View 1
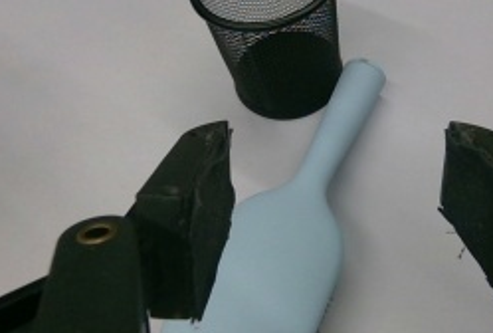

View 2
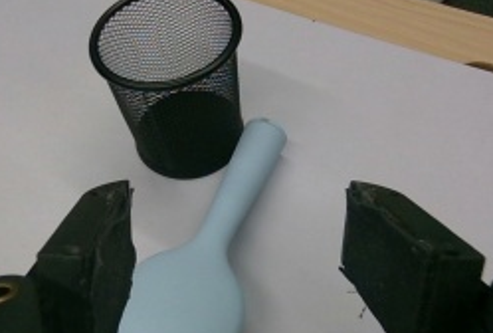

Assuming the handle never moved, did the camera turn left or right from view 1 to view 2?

right

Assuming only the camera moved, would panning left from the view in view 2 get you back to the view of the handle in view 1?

yes

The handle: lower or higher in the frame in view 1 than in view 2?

higher

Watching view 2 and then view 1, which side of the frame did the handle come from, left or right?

left

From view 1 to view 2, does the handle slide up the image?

no

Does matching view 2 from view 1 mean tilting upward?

yes

